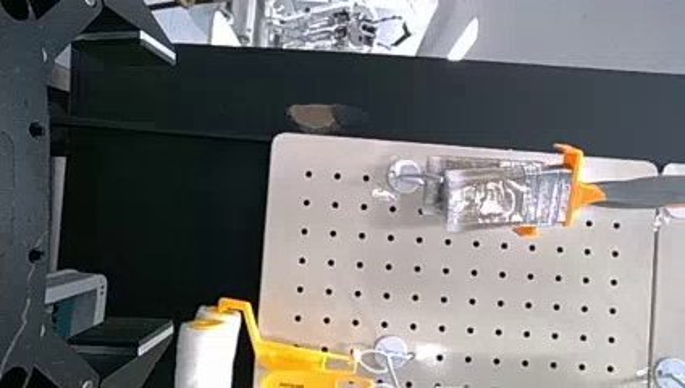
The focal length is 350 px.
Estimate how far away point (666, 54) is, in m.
1.589
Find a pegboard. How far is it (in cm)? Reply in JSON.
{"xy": [517, 311], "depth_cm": 35.5}
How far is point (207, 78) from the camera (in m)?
0.400
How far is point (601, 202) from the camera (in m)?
0.286
